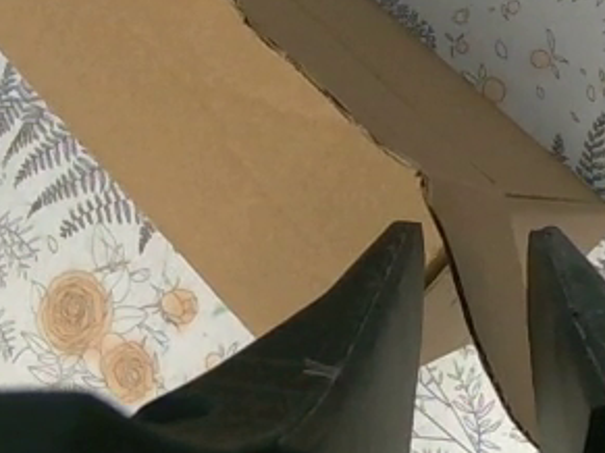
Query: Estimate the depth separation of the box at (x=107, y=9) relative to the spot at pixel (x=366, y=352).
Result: 14.1 centimeters.
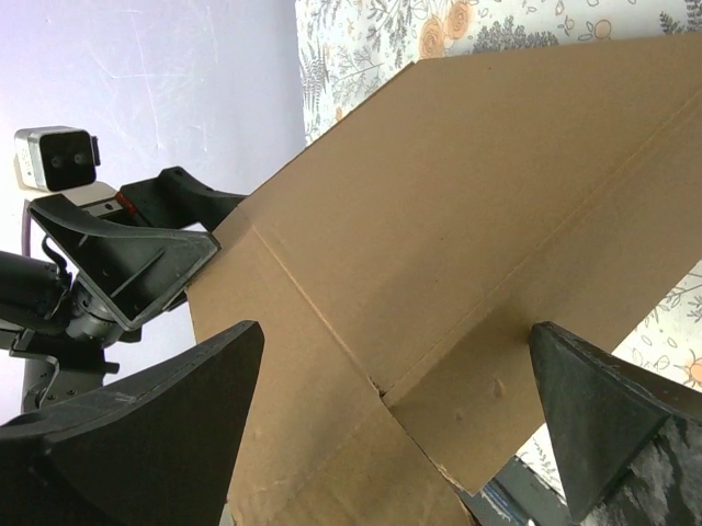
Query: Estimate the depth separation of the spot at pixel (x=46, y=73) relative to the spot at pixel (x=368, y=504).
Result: 53.3 centimeters.
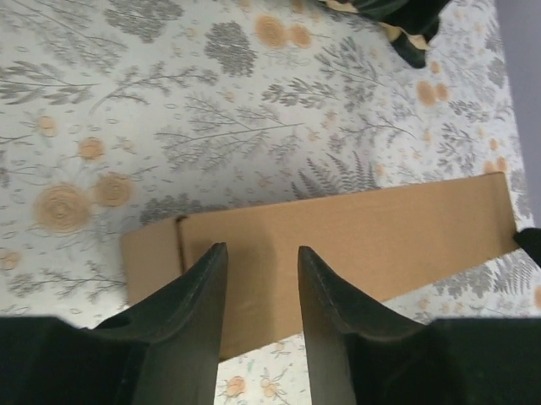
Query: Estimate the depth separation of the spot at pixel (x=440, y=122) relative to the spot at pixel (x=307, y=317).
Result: 42.9 centimeters.
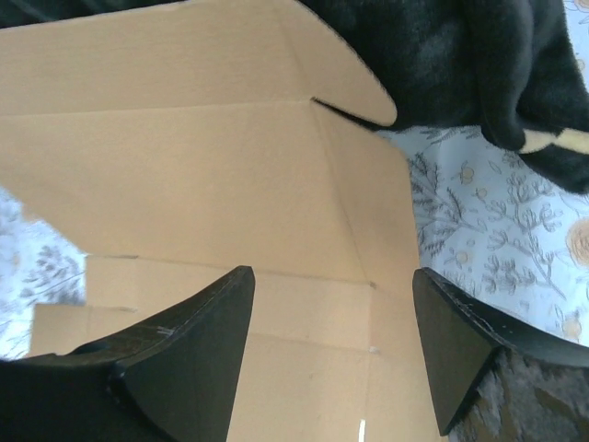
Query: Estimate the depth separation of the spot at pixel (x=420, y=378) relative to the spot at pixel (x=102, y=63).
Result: 9.9 centimeters.
